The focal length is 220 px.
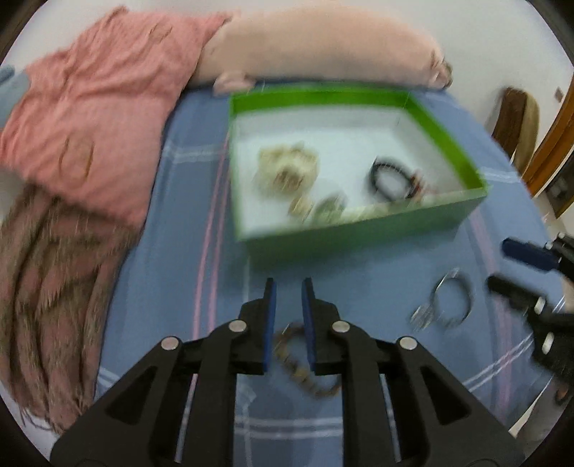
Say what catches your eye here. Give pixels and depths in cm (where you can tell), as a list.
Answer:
- black ring-shaped band (391,176)
- pink knitted blanket (97,122)
- blue bedsheet (172,259): 20.7 cm
- pale pink plush pillow (323,47): 32.2 cm

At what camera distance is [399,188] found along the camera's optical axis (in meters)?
0.258

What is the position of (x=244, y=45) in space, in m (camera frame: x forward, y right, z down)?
(0.327, -0.085, -0.368)

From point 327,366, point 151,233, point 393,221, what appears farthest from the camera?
point 151,233

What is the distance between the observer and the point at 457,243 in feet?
0.719

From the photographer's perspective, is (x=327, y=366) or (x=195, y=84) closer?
(x=327, y=366)

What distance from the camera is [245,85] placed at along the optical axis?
37.8 centimetres

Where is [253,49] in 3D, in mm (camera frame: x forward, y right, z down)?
(330, -67, -358)

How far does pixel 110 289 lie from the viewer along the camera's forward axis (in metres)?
0.178

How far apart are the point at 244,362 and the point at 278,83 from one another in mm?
482

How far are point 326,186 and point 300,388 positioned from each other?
0.707ft

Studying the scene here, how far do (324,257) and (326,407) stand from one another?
0.143 meters

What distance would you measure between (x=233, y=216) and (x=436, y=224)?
0.227m

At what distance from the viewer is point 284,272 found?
205 millimetres

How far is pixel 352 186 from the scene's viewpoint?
0.256 metres

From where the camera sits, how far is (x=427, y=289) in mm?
193

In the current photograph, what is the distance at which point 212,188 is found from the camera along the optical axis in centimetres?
25.4

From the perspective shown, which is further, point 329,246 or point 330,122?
point 330,122
